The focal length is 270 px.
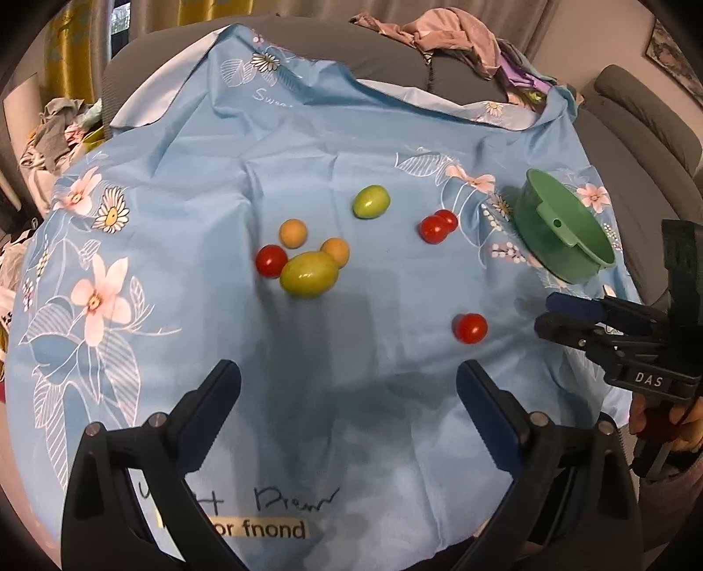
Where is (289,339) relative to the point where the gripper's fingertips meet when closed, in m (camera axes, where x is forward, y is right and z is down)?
(0.061, -0.046, 0.003)

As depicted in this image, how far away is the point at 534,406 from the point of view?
193 millimetres

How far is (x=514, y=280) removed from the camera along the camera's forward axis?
0.252 m

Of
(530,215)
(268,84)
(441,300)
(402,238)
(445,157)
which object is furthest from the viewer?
(268,84)

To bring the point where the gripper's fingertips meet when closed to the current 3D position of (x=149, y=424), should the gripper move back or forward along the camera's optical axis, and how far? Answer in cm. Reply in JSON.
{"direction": "back", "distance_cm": 7.3}

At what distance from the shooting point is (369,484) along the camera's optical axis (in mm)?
131

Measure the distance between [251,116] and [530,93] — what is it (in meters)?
0.747

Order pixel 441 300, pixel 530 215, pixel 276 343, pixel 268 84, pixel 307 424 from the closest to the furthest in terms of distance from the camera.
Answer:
pixel 307 424, pixel 276 343, pixel 441 300, pixel 530 215, pixel 268 84

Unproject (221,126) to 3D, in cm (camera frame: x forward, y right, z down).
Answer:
(33.3, -20.7, -25.4)

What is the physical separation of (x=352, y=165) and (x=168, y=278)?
0.777 ft

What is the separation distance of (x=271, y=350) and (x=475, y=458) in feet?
0.567

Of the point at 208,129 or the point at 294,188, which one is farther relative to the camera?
the point at 208,129

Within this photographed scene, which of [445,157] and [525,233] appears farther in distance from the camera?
[445,157]

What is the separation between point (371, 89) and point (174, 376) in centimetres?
59.5

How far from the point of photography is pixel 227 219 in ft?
0.693

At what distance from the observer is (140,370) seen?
0.145 m

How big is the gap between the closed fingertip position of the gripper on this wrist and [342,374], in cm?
6.1

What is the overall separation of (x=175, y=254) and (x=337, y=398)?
0.602 feet

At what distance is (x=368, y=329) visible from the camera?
21.0 cm

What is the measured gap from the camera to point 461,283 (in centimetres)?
25.9

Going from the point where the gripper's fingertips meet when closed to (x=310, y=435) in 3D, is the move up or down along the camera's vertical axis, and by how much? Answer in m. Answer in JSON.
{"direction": "down", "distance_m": 0.060}

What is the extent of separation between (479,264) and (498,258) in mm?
23

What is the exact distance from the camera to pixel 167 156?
0.259m

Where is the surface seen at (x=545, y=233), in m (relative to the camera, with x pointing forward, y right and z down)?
(0.280, 0.251, -0.070)

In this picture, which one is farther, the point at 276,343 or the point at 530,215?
the point at 530,215

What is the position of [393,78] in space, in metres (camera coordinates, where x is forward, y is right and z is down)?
(0.470, 0.092, -0.474)

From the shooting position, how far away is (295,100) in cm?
44.3
